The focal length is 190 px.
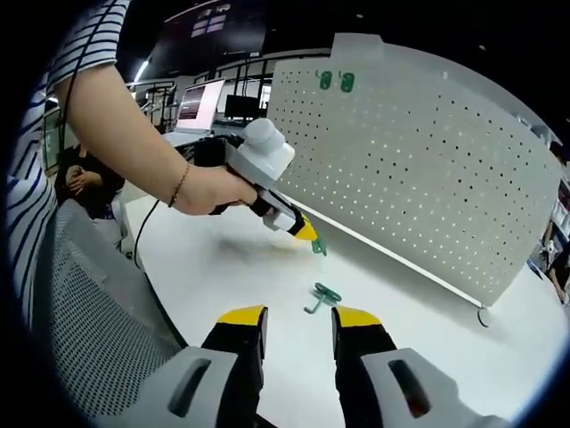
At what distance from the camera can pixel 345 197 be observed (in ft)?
1.290

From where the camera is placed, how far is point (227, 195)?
0.719 ft

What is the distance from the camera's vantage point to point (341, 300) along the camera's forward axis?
10.08 inches

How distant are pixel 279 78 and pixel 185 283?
0.494 m

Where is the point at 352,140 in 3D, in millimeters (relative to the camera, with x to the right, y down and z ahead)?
(112, -155, 338)

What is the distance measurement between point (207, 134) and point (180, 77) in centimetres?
545.8

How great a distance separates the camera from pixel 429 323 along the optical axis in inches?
8.57

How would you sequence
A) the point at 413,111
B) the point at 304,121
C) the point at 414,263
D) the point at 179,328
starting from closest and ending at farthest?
1. the point at 179,328
2. the point at 413,111
3. the point at 414,263
4. the point at 304,121

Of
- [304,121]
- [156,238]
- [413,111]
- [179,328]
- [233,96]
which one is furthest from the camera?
[233,96]

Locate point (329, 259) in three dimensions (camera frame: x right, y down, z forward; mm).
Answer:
(62, 72, 332)

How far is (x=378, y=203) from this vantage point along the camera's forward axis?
349 millimetres

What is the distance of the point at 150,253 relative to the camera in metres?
0.256

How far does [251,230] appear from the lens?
36.9 centimetres

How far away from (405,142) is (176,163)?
1.154ft

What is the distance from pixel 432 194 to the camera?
0.272 meters

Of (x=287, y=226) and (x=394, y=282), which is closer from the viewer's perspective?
(x=287, y=226)

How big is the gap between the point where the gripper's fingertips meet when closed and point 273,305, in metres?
0.130

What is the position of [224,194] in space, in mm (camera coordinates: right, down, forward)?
(-86, -29, 217)

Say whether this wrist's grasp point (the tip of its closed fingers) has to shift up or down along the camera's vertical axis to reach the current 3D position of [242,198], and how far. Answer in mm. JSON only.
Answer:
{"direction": "up", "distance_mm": 81}

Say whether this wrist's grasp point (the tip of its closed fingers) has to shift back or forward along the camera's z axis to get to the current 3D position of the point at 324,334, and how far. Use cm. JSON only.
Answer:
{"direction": "forward", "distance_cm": 7.7}

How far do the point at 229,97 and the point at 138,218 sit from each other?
2696 mm

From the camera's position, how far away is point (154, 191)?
176mm

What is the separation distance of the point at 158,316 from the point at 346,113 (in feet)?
1.536

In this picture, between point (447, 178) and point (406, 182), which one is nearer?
point (447, 178)

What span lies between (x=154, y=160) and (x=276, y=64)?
41.5 centimetres

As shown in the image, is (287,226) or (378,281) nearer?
(287,226)

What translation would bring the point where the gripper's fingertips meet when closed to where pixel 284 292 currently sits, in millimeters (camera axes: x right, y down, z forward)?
(-27, 50, 130)
